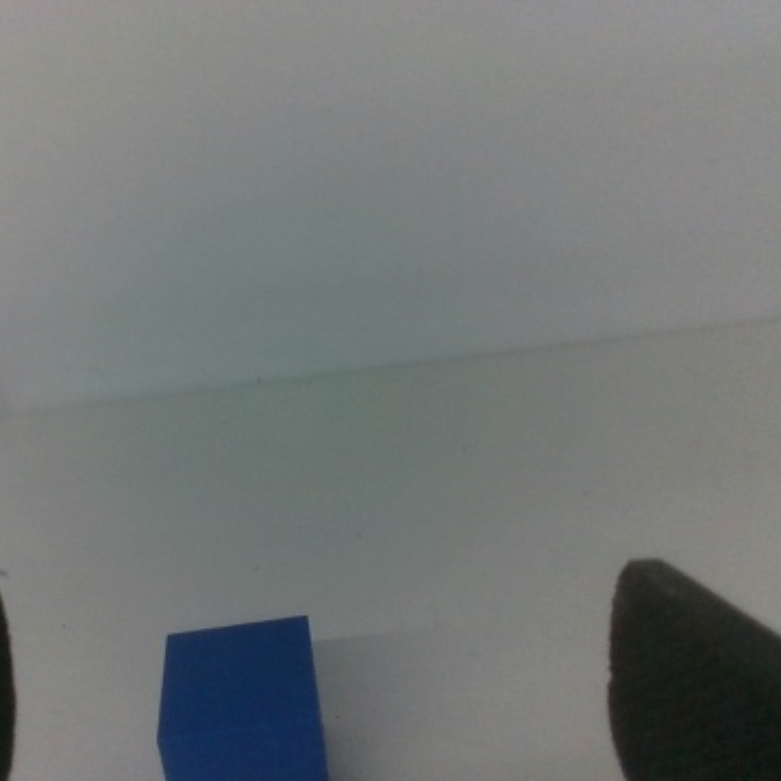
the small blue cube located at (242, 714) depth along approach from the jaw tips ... 15 cm
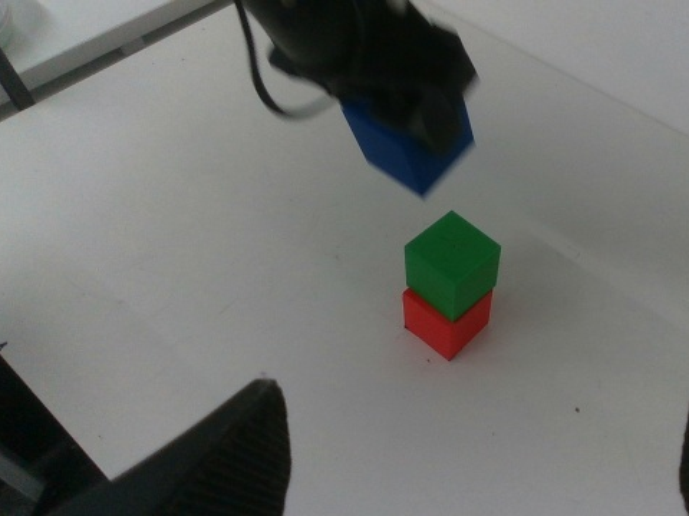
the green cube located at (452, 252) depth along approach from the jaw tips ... 33 cm
